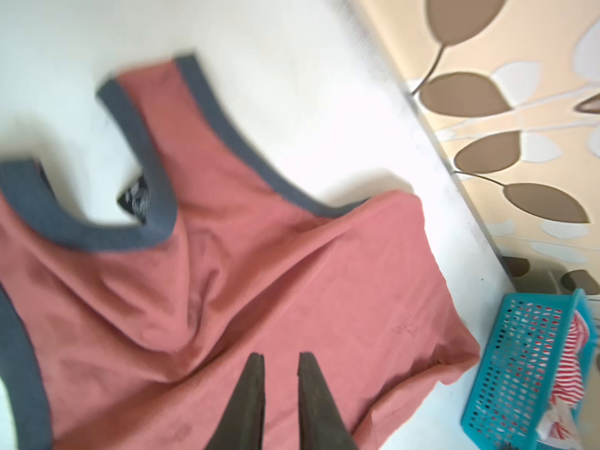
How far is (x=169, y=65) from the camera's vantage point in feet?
0.579

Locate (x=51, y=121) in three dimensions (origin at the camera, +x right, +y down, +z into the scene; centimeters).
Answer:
(-15.7, -6.1, 14.6)

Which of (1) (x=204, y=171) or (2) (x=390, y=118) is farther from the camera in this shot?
(2) (x=390, y=118)

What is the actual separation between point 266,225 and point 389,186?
0.180 meters

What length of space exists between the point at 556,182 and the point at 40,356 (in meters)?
0.591

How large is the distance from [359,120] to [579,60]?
0.202 metres

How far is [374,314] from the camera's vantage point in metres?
0.340

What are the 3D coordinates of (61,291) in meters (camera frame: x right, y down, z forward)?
(-0.160, 0.042, 0.157)

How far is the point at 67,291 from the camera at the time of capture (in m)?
0.159

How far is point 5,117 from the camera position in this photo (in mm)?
135

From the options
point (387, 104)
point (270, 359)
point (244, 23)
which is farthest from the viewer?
point (387, 104)

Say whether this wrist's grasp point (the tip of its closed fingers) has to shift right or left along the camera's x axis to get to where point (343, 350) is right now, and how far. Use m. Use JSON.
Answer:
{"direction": "right", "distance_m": 0.059}

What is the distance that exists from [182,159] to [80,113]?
0.066 metres

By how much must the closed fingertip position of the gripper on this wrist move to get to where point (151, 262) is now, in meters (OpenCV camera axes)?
(-0.107, -0.023, 0.090)

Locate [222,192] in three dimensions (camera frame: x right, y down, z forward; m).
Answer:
(-0.067, -0.026, 0.211)

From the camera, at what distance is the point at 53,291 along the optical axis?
15.4 cm

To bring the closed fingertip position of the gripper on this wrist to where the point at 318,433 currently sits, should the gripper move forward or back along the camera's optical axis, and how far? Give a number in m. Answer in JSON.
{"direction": "back", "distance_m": 0.035}

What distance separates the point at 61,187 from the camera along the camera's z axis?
15.2 centimetres

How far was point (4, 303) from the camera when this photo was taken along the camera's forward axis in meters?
0.139

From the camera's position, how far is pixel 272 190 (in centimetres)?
23.7

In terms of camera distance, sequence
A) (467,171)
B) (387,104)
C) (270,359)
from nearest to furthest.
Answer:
(270,359) < (387,104) < (467,171)

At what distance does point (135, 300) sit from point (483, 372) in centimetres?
63.5

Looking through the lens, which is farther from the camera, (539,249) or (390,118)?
(539,249)

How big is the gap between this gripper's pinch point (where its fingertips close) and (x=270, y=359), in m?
0.182

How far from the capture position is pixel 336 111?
0.892ft

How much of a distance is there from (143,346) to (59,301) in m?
0.065

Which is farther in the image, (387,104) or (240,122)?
(387,104)
